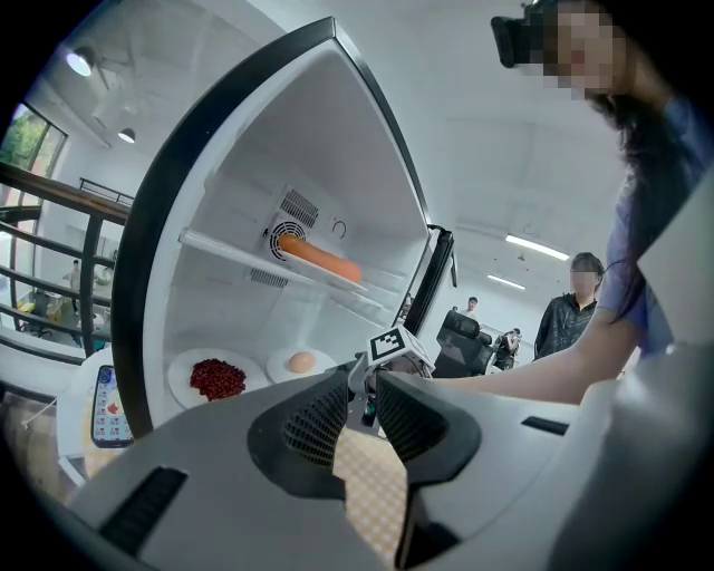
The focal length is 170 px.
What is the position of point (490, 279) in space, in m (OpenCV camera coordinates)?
(4.573, -0.276, 4.993)

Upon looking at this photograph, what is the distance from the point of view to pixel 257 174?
0.756 feet

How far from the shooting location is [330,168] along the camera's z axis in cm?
24.7

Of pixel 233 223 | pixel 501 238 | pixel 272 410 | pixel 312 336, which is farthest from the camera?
pixel 501 238

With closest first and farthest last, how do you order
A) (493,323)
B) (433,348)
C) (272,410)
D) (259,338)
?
(272,410), (259,338), (433,348), (493,323)

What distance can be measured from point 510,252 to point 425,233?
5084 mm

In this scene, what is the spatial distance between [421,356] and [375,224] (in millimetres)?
317

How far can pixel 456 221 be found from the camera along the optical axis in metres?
3.732

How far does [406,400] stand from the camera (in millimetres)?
76

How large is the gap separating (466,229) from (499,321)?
132.26 inches

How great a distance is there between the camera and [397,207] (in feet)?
0.989

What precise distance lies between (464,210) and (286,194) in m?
4.190

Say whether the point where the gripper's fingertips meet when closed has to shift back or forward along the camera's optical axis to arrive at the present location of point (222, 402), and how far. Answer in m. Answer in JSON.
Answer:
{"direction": "back", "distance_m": 0.055}

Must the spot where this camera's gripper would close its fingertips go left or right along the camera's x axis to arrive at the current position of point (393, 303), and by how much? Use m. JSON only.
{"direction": "right", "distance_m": 0.070}

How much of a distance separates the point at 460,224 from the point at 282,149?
4.660 meters

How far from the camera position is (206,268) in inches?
8.80

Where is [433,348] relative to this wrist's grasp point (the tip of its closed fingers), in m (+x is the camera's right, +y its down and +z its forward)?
(0.281, 0.184, 0.489)

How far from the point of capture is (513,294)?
4427mm

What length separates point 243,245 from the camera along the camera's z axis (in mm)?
259

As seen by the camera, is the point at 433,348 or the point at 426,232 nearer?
the point at 426,232

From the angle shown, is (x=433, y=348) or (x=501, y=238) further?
(x=501, y=238)

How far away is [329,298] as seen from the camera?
45.8cm

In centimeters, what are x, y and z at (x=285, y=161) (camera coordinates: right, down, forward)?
(-13.0, -22.4, 24.4)

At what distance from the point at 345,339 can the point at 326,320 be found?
7.8cm

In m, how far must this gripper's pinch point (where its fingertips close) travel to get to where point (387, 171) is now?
0.248

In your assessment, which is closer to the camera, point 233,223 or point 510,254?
point 233,223

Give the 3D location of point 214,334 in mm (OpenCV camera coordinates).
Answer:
(-273, 89, 257)
